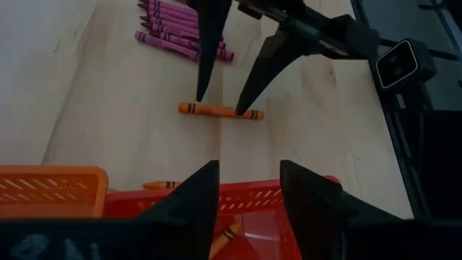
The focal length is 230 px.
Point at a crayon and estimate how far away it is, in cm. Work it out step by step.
Pixel: (215, 110)
Edges: (178, 107), (264, 115)
Size in pixels = √((264 − 178)² + (115 − 107)²) = 86 px
True size ≈ 8.6 cm
Distance from the camera = focal length × true size / size in pixels = 230 × 8.6 / 86 = 23.0 cm
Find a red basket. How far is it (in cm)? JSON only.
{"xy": [250, 205], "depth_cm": 18.3}
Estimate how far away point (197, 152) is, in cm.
21.0
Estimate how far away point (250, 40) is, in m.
0.279
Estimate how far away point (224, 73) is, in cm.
25.1
